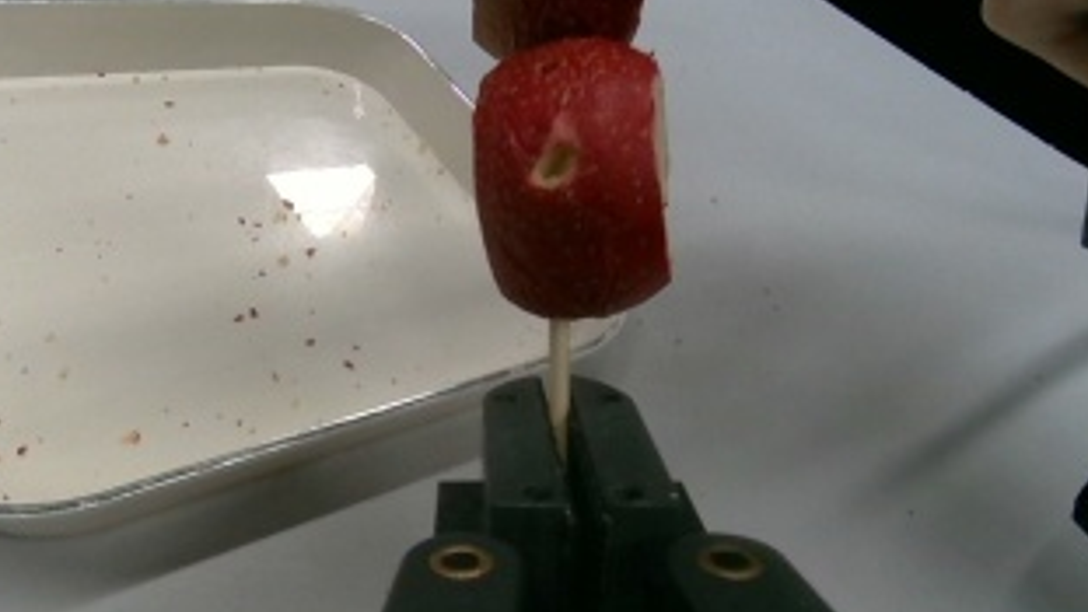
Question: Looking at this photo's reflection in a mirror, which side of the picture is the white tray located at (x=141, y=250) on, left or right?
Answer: Right

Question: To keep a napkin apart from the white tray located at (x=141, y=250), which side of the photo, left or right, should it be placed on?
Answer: Right

